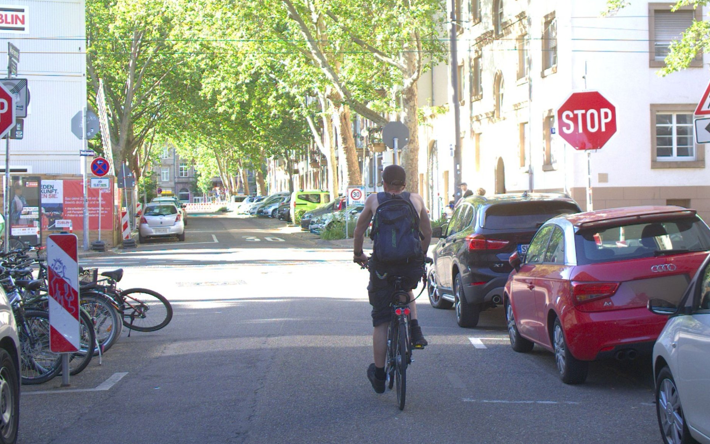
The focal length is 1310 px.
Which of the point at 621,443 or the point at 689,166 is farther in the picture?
the point at 689,166

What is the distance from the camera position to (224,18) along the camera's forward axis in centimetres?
4428

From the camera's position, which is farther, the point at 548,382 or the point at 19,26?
the point at 19,26

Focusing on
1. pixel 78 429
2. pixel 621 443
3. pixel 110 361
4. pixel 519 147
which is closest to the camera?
pixel 621 443

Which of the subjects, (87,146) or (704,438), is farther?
(87,146)

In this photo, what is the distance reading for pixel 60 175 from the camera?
44.9 metres

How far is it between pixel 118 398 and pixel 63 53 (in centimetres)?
3775

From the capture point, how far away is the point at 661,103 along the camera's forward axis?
136 feet

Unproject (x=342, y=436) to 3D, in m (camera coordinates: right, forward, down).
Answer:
(-0.08, 8.49, 1.38)

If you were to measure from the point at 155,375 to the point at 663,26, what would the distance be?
108ft

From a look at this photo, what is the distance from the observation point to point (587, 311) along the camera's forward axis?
35.1 feet

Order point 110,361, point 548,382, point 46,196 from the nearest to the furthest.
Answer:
point 548,382
point 110,361
point 46,196

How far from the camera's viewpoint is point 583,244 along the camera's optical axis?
37.0 ft

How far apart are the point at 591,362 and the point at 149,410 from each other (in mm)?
3611

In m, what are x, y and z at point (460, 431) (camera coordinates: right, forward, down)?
(0.70, 8.74, 1.39)

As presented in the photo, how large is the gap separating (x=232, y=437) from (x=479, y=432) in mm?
1636

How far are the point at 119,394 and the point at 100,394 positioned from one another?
0.15 metres

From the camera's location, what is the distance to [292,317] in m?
17.1

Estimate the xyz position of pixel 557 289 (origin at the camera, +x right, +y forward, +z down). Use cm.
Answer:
(176, 1139, 58)

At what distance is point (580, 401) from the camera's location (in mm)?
10278

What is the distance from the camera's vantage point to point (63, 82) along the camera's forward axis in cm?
4675

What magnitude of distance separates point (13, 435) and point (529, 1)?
41608mm

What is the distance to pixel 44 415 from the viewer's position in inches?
395
